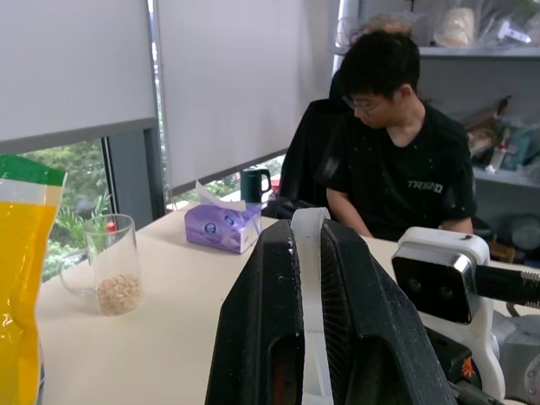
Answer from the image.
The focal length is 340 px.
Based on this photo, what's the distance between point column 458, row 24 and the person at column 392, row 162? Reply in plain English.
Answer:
The distance from point column 458, row 24 to the person at column 392, row 162 is 741mm.
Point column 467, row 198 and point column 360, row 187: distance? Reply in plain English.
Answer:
The direct distance between point column 467, row 198 and point column 360, row 187 works out to 294mm.
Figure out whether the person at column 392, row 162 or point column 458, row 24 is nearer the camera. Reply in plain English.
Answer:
The nearer to the camera, of point column 458, row 24 and the person at column 392, row 162, is the person at column 392, row 162.
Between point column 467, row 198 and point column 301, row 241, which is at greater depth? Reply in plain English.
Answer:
In terms of distance to the camera, between point column 467, row 198 and point column 301, row 241 the larger belongs to point column 467, row 198.
